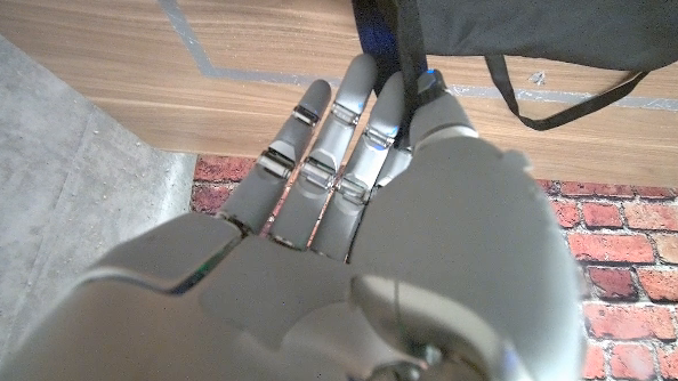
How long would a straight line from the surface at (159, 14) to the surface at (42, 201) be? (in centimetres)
about 29.8 centimetres
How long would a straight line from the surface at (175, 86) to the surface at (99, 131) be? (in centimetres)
about 18.3 centimetres
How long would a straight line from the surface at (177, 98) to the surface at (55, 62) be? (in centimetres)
about 13.4 centimetres
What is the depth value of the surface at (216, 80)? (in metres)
about 0.347 metres
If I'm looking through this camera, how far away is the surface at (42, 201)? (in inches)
about 14.0 inches
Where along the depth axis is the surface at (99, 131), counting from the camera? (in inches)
about 16.9 inches
